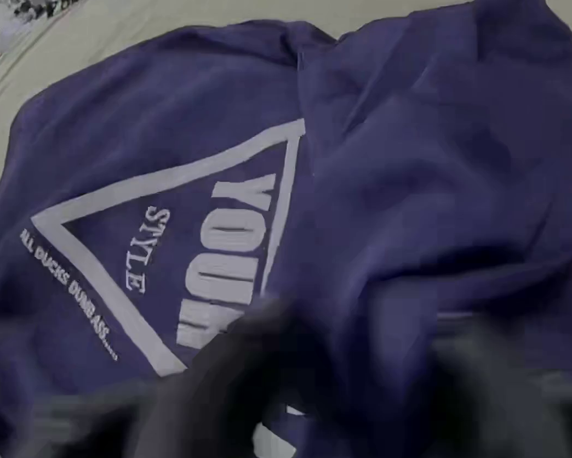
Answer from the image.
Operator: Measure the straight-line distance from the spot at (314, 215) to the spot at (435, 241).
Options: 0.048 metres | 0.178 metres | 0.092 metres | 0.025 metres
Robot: 0.048 metres
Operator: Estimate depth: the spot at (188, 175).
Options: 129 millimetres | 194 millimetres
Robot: 194 millimetres
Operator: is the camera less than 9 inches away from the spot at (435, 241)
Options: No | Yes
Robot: Yes
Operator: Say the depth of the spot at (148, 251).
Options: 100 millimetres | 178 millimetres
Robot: 178 millimetres
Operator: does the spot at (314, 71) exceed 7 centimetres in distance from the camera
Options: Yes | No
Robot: Yes
